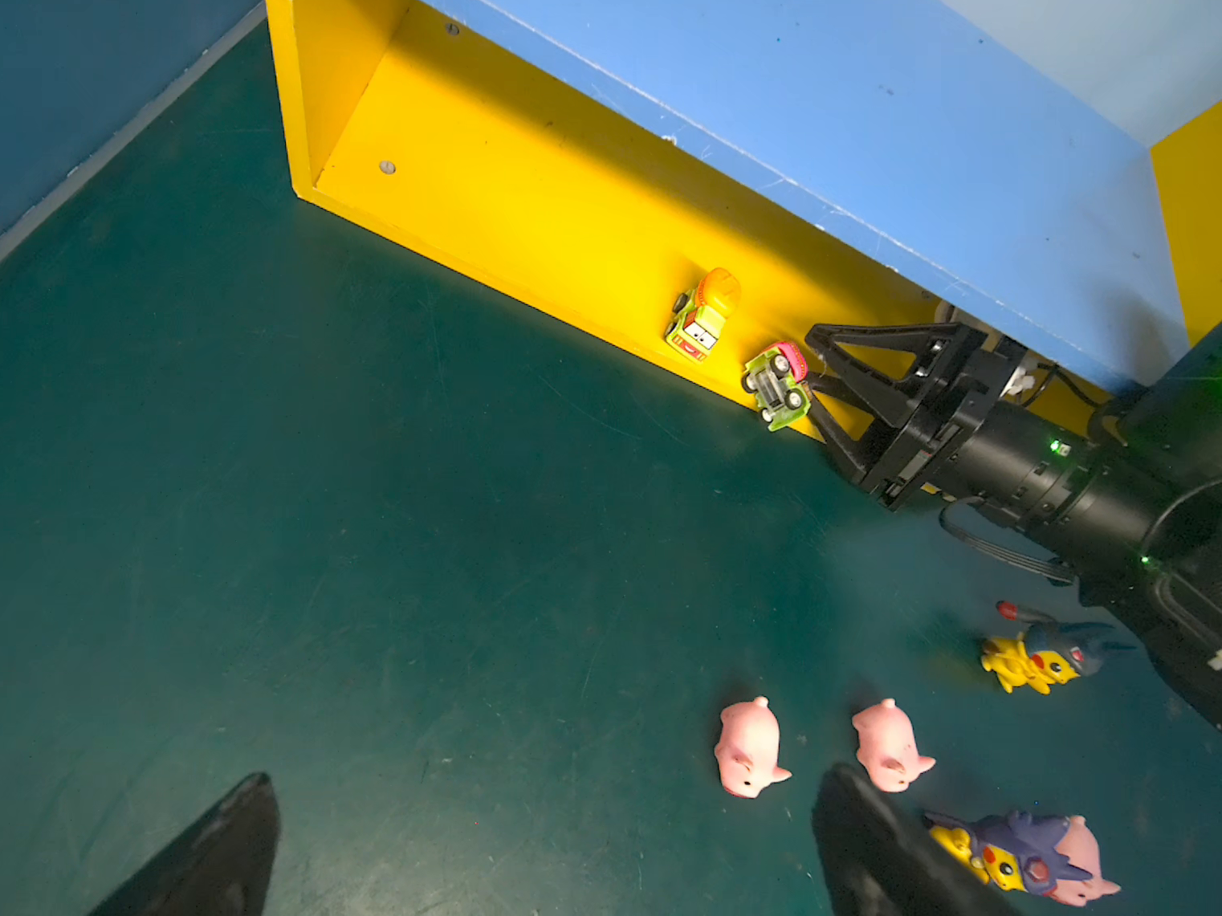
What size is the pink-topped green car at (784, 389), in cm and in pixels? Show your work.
True size ≈ 4.8 cm
Edges: (762, 351), (801, 419)
Size in pixels = √((801 - 762)² + (419 - 351)²) = 78 px
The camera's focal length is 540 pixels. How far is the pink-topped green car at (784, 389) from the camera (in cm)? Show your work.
Depth = focal length · true size / size in pixels = 540 · 4.8 / 78 = 33.2 cm
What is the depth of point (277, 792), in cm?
23.7
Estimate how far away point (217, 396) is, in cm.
27.2
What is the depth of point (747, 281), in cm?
39.1
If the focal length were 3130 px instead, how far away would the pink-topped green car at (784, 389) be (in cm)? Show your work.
Depth = focal length · true size / size in pixels = 3130 · 4.8 / 78 = 192.6 cm
